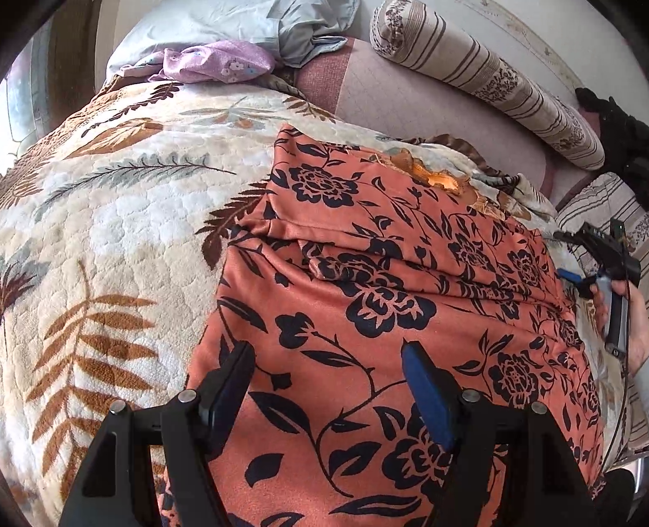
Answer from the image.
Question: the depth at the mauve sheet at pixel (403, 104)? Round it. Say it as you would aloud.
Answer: Eighteen inches

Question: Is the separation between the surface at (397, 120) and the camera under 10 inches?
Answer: No

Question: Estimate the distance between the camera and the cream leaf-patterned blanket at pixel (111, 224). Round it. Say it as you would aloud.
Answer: Six inches

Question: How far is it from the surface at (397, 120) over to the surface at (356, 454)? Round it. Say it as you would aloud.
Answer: Twenty-three inches

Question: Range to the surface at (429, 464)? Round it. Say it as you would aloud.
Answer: Four inches

